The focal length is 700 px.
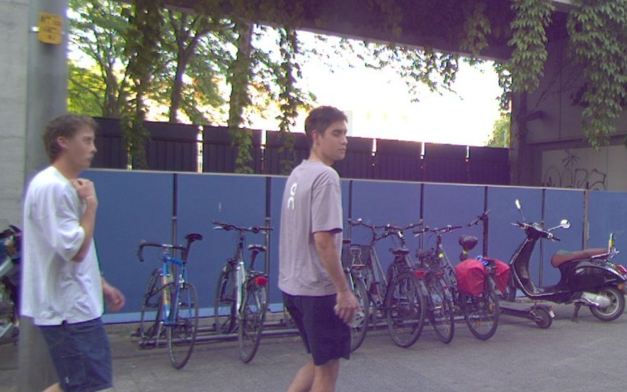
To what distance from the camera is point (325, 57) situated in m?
24.9

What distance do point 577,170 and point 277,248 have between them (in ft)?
33.6

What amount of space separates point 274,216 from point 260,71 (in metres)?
24.5

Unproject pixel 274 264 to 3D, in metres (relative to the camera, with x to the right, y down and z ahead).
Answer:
(-0.18, 0.33, 3.60)

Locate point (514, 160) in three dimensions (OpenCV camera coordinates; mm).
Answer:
(4111, -693, 13780)

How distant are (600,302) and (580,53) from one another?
12.5ft

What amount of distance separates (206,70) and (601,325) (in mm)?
28376

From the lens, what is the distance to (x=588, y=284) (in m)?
7.97

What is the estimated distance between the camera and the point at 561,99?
41.3 feet

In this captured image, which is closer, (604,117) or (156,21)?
(156,21)

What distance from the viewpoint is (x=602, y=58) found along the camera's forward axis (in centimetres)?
974

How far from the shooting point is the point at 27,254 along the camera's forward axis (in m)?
3.41

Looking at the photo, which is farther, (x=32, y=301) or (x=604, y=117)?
(x=604, y=117)

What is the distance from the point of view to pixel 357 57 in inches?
920

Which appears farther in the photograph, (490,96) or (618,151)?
(490,96)

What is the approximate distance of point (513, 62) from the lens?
9313 millimetres

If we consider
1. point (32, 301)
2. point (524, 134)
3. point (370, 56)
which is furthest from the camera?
point (370, 56)

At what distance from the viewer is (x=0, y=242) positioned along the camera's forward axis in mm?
3467

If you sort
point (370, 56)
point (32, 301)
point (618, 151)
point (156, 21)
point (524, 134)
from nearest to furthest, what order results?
point (32, 301) < point (156, 21) < point (618, 151) < point (524, 134) < point (370, 56)

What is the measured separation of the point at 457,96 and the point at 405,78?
2.05 meters

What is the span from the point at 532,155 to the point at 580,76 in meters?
2.11

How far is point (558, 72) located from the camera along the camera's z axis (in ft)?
41.7

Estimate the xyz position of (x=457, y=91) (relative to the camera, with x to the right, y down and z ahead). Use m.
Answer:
(3.98, -2.78, 18.94)
